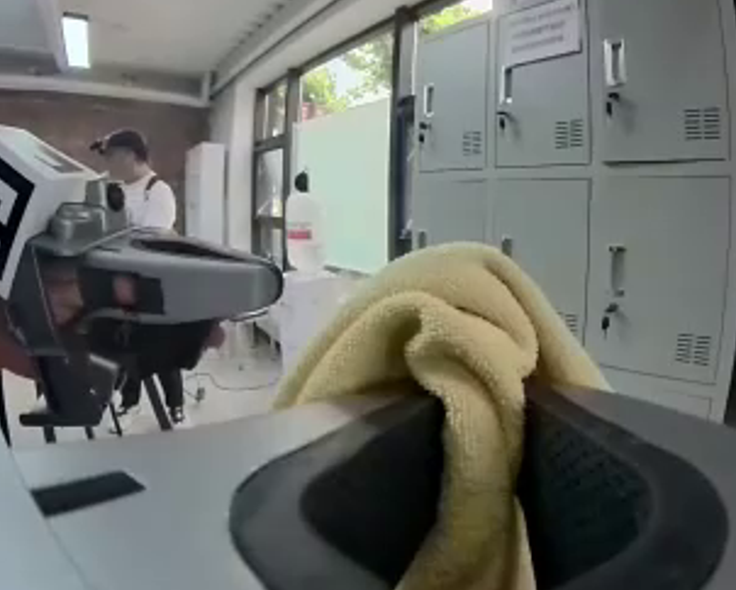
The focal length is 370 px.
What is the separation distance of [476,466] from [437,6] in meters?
2.510

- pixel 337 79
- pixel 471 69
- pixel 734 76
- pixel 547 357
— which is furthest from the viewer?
pixel 337 79

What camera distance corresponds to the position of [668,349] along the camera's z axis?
599 mm

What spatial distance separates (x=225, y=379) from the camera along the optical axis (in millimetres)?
3013

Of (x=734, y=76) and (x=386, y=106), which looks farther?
(x=386, y=106)

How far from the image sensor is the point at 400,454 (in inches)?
3.57

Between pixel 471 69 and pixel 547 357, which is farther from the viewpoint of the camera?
pixel 471 69

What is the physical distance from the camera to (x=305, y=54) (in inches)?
118.25

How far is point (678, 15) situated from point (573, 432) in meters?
0.842

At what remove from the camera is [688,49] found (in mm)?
414

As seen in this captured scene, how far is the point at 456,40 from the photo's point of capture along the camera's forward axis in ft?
2.894

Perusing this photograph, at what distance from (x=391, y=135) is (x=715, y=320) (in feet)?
6.781

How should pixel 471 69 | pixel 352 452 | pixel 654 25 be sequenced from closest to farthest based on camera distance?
1. pixel 352 452
2. pixel 654 25
3. pixel 471 69

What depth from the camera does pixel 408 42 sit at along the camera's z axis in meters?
2.019

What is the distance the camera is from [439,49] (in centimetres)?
94.1

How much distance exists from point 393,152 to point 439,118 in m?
1.280

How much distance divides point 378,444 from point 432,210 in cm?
103.2

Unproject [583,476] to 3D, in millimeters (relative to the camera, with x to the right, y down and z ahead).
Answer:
(45, 44, 73)

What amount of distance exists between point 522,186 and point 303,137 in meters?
3.022

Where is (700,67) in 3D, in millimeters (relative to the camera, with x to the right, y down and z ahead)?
(602, -404, 407)

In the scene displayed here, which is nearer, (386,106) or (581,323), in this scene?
(581,323)

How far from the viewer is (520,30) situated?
0.709 m

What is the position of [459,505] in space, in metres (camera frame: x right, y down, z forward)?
(0.023, 0.062, 0.104)
